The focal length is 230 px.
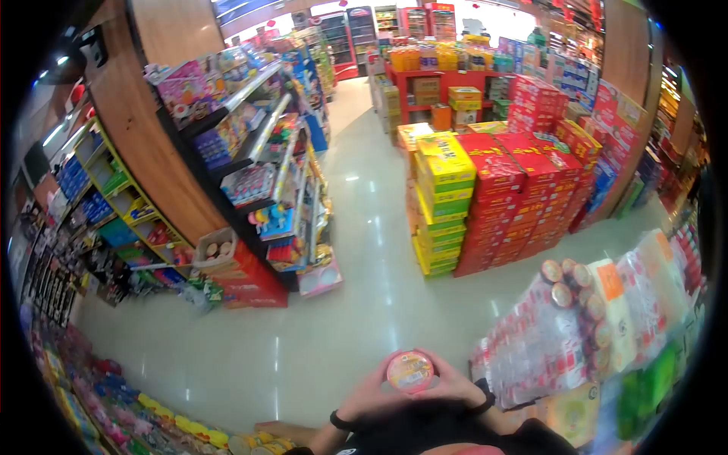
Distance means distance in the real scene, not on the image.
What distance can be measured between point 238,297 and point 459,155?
1.77 meters

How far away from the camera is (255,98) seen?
4.023 ft

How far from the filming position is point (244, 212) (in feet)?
3.85

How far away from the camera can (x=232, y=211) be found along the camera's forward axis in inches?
46.11

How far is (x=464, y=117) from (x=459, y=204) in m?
1.87

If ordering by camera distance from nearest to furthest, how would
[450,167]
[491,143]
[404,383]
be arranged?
[404,383] → [450,167] → [491,143]

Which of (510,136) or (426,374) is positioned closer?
(426,374)

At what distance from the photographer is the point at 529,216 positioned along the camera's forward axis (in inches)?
46.63

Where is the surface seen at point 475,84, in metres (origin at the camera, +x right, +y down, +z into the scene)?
(1.363, -1.650, 2.176)

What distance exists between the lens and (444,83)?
2333mm

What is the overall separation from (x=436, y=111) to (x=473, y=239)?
5.932 ft

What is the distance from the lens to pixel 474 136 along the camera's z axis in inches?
48.87

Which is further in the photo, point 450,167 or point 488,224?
point 488,224

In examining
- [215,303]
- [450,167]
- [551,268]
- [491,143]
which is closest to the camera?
[551,268]

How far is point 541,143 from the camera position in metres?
1.06

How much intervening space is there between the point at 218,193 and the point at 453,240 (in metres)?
1.37

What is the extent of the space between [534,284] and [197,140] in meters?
1.48

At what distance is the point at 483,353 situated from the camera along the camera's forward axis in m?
0.96

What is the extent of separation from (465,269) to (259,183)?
143.9 centimetres

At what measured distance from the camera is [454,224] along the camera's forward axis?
121.2cm

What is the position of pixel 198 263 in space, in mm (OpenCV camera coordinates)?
(-901, 227, 1039)

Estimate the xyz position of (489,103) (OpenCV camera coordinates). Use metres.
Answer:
(1.588, -1.479, 2.291)

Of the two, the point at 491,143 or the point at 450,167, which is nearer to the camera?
the point at 450,167
